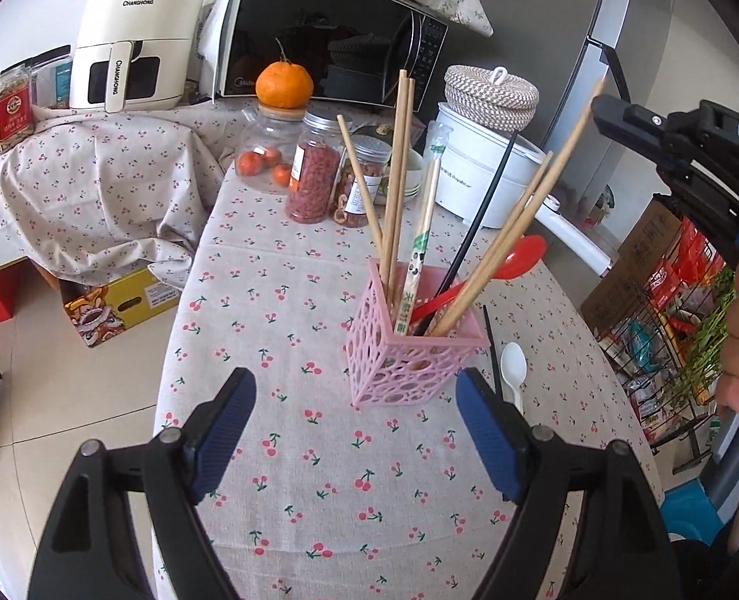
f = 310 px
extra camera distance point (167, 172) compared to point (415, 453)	0.17 m
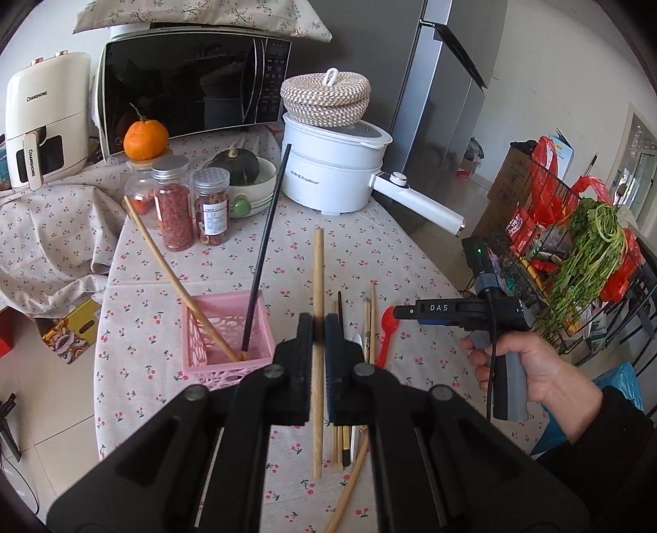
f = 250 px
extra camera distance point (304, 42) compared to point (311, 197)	0.11 m
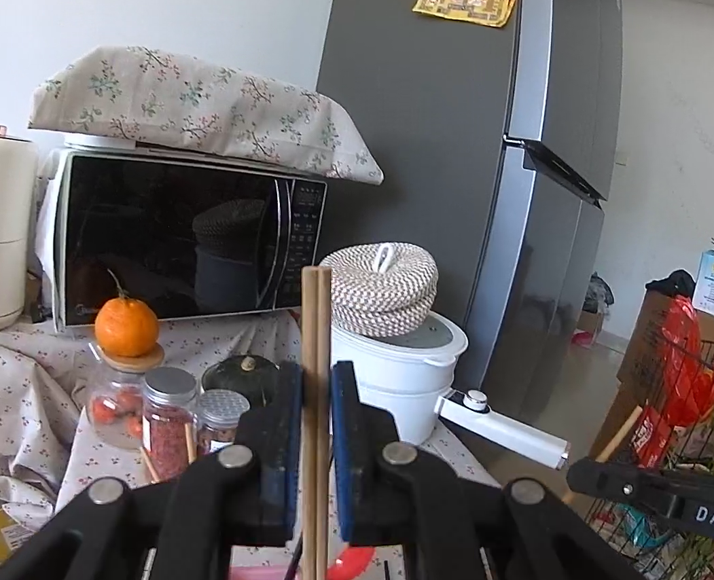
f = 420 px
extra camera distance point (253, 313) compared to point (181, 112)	0.29 m
